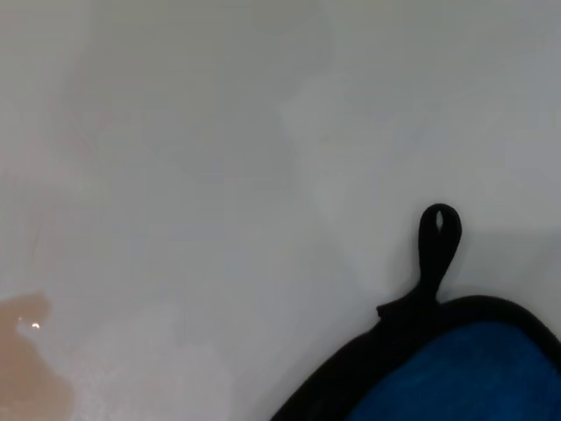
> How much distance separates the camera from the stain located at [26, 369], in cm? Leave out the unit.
18.0
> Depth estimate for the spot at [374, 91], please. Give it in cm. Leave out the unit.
22.5
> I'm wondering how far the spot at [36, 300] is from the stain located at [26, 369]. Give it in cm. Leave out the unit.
2.3
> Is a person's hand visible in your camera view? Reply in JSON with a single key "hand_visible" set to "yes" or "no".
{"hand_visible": "no"}
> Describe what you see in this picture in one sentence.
A pale, glossy surface with a brownish wet-looking patch at the lower left and, at the lower right, part of a blue item with black edging and a black loop, possibly a pot holder.
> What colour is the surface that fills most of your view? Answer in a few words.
White or light grey
